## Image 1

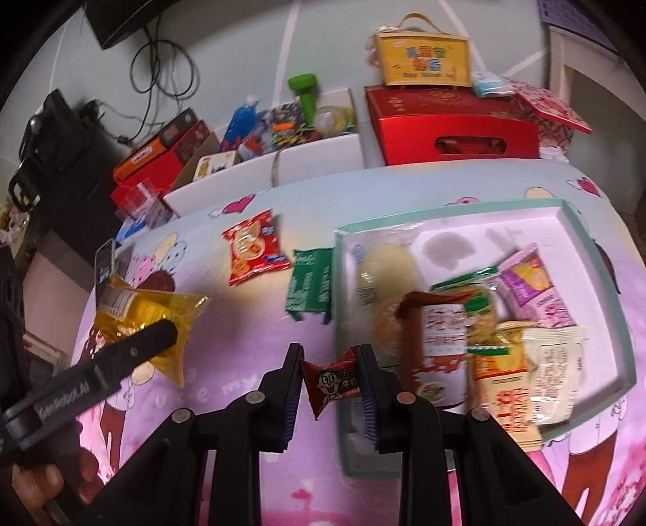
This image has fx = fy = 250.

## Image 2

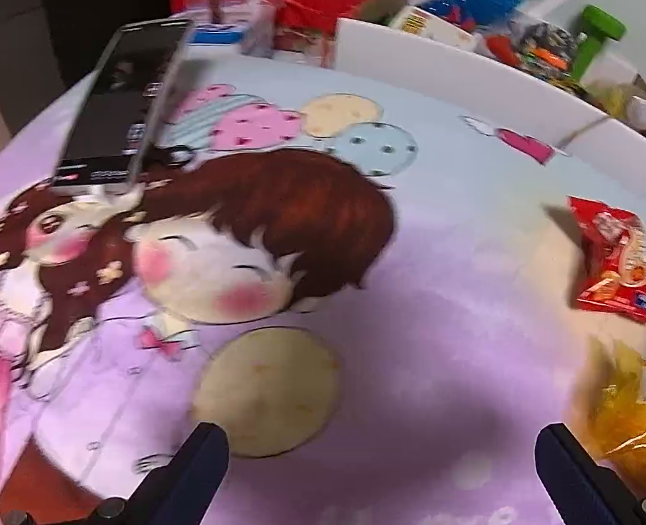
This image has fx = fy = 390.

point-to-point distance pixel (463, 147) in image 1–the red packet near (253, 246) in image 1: 390 mm
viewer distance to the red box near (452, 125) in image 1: 323 mm
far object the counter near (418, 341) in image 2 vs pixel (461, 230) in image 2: pixel (461, 230) in image 2
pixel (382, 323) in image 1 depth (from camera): 181 mm
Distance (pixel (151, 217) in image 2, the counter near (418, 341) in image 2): 170 mm
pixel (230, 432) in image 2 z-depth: 152 mm
